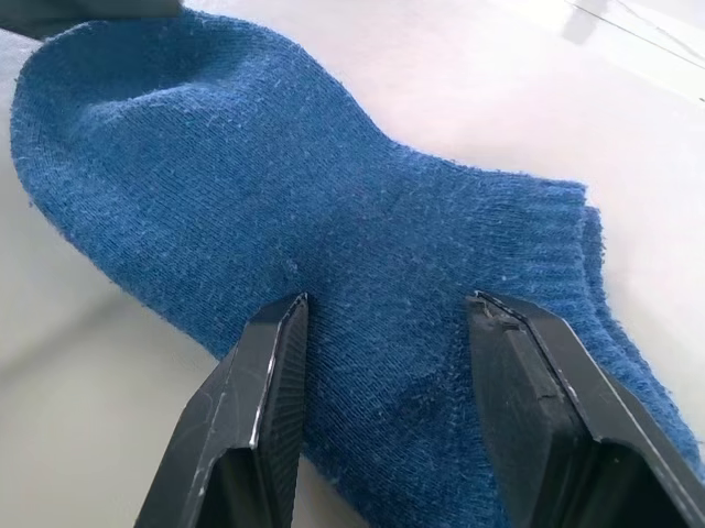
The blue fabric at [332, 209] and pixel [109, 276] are 55 mm apart.
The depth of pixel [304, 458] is 90 mm.
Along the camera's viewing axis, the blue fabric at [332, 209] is 112 mm out.
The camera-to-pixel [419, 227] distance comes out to 109 mm.
